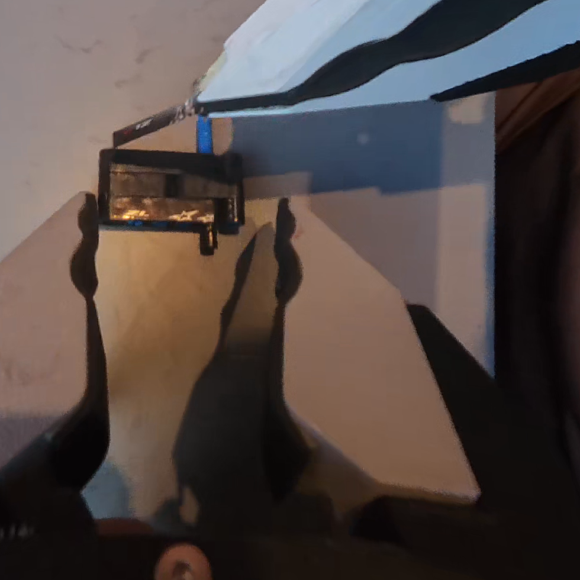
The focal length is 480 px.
How long would a straight line from the spot at (548, 263) to the spot at (360, 530) be? I need it in cm. 22
How far from the camera would you say the spot at (515, 89) is? I need it in cm. 33
Tell me which of the spot at (168, 253) and the spot at (360, 530) is more distant from the lens. spot at (168, 253)
how far apart the spot at (168, 253) and the spot at (515, 89)
I need it in cm. 28
how far away is the spot at (548, 263) from the camera in this shot
I need it in cm. 26
Is the spot at (235, 328) less than 10 centimeters from the camera? no
